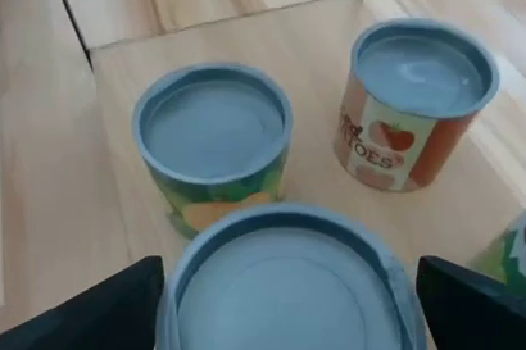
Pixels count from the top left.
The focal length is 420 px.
1. What is the maximum extent of the small can at <424, 77>?
Around 3.3 inches, longest side.
2. Check whether the width of the small can at <424, 77> is under 4 inches. Return a boolean.
true
